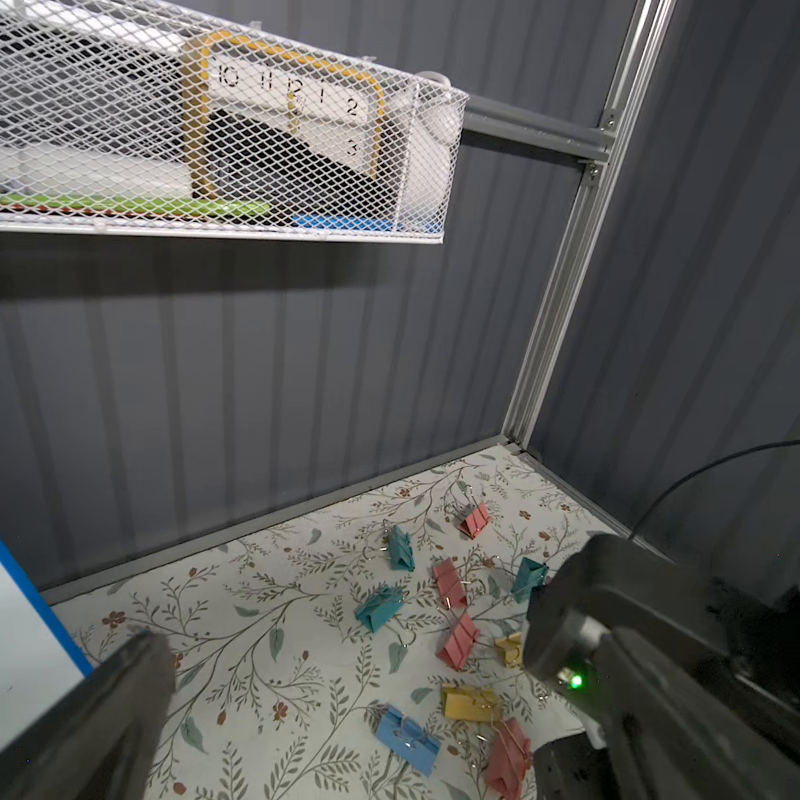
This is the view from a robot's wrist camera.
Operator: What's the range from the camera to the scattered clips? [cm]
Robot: Along the camera's viewing axis, the scattered clips is 44.8 centimetres out.
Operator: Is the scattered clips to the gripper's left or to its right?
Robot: Relative to the end effector, the scattered clips falls on the right.
